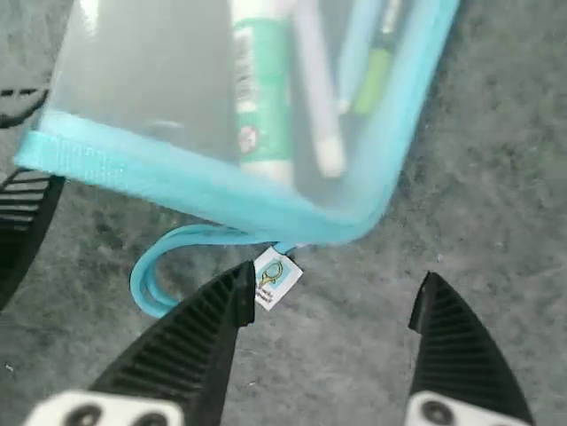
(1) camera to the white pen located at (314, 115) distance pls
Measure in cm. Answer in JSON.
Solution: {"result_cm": 18.3}
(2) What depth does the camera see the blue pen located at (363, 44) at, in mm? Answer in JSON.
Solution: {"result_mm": 180}
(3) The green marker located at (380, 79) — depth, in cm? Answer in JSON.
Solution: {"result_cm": 18.3}
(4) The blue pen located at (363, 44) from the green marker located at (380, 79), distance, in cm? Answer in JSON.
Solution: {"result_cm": 1.7}
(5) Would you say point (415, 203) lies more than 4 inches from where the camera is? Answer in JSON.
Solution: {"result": true}
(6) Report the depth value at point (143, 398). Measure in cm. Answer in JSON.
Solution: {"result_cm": 7.8}
